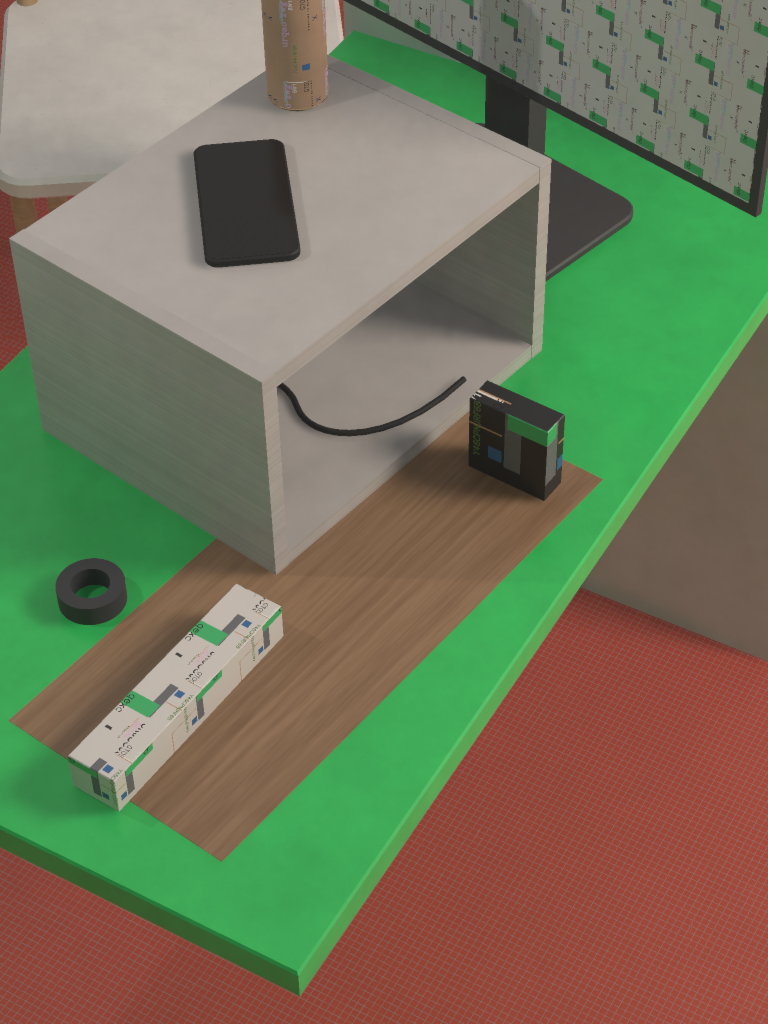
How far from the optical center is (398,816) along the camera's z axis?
157.7 centimetres

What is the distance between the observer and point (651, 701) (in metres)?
2.579

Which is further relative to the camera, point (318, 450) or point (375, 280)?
point (318, 450)

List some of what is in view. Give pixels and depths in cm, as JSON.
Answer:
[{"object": "box", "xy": [516, 440], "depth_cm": 177.5}]

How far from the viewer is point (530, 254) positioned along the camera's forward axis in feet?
6.073

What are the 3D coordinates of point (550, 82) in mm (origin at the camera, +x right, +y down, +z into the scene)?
(150, -387, 1935)

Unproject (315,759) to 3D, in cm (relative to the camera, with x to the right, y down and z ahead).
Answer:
(-5.1, 18.6, 161.5)

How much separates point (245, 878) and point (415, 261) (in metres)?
0.502

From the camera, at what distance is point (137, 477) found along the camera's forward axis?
1.810 m

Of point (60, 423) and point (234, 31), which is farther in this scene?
point (234, 31)

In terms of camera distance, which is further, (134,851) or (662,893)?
(662,893)

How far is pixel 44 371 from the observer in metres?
1.812

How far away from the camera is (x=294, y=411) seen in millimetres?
1863

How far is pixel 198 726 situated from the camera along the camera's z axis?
5.371ft

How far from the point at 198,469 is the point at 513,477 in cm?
26.9

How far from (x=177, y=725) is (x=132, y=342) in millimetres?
307

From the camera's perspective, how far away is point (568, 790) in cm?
248.7

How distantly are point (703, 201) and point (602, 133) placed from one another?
207mm
